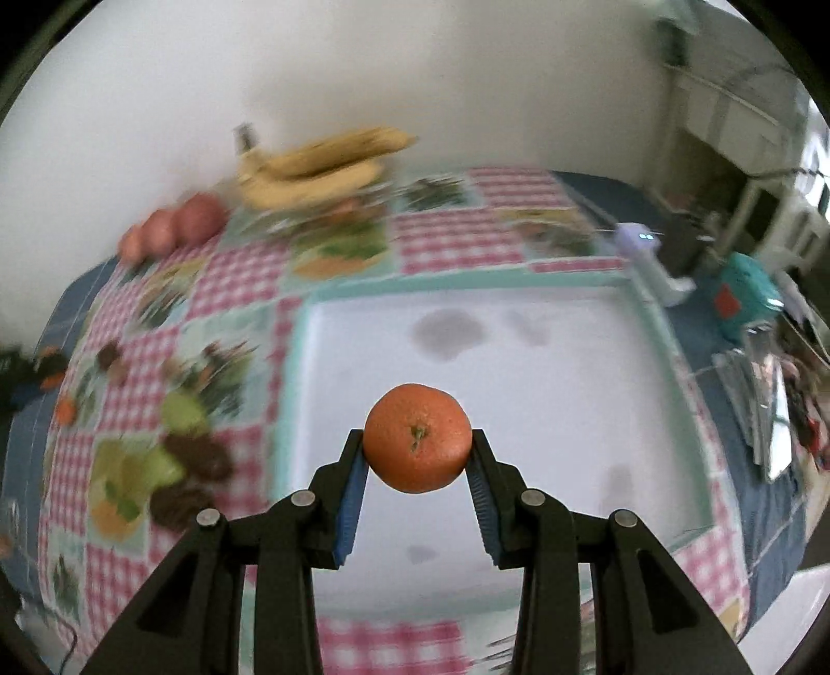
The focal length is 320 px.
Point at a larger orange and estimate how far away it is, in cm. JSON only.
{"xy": [416, 434], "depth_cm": 10.1}
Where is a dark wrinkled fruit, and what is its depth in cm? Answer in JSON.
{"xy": [206, 458], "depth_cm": 17.6}
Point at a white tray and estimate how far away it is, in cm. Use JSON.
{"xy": [557, 364], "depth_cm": 23.1}
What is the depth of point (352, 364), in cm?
24.0
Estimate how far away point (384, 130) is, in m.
0.292
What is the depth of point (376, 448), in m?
0.103
